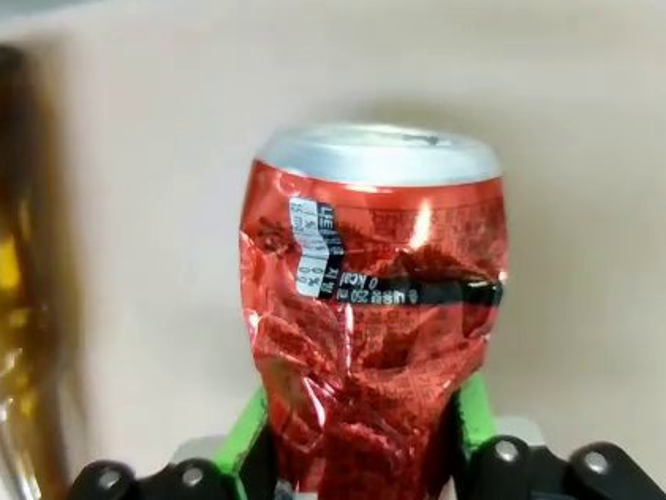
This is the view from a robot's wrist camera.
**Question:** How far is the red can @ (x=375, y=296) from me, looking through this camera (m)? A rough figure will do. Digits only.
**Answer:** 0.11

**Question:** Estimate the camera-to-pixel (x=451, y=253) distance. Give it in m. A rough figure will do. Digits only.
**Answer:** 0.11

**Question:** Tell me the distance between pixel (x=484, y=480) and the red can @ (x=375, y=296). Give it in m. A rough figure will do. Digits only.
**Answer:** 0.04

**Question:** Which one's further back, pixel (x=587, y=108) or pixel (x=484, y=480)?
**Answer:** pixel (x=587, y=108)

